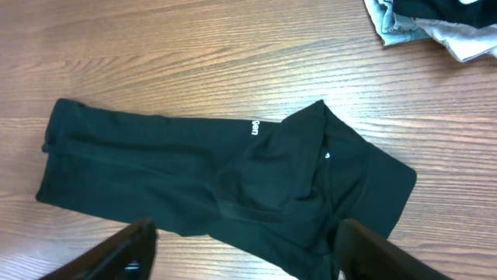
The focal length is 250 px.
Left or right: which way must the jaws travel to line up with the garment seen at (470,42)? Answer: right
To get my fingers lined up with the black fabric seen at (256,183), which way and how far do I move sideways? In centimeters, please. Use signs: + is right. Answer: 1.3
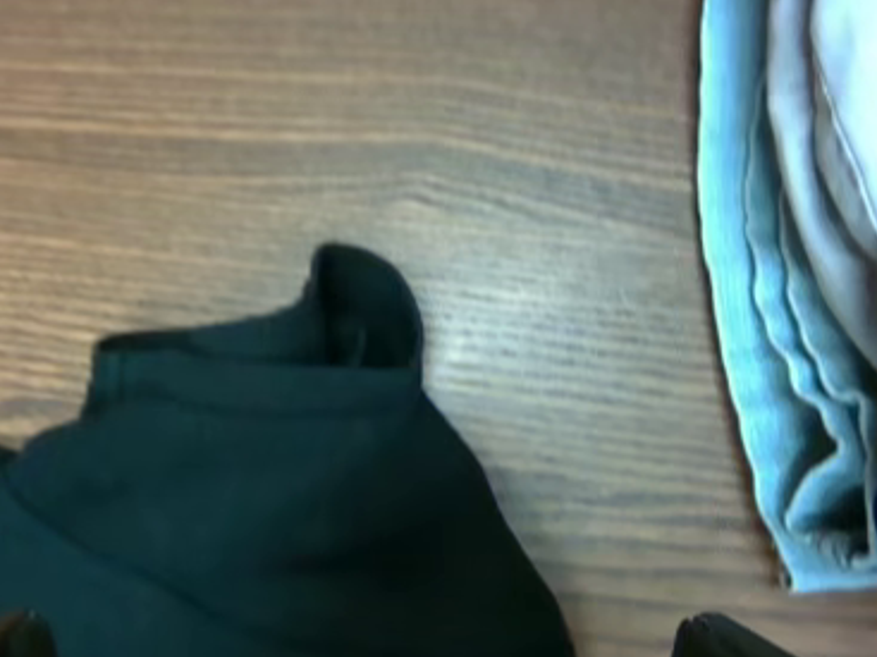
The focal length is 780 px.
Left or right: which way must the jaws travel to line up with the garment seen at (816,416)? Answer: right
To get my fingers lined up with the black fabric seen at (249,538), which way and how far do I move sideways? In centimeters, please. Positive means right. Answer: -3.5
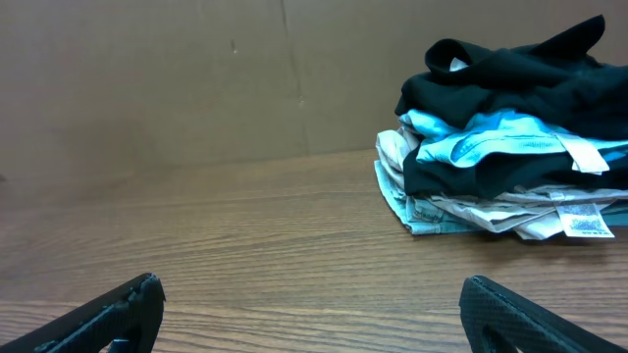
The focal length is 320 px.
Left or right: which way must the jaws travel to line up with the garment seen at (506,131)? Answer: right
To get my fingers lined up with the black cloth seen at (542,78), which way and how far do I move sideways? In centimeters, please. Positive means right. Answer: 22.0
